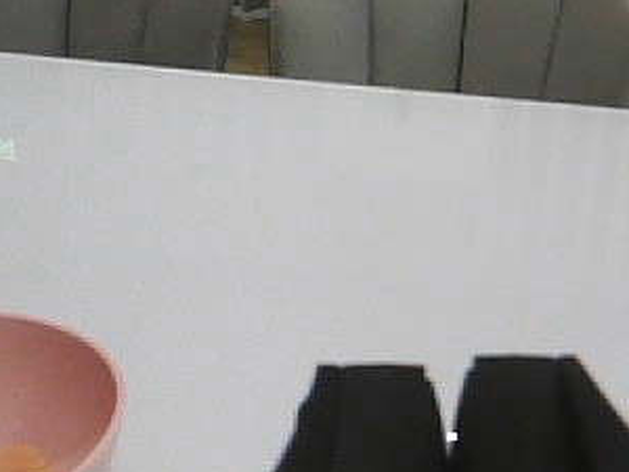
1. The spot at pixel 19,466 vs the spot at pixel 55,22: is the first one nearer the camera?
Yes.
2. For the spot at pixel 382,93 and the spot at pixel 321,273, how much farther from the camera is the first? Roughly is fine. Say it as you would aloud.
Twelve inches.
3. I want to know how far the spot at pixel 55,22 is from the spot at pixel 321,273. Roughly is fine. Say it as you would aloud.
Thirty-five inches.
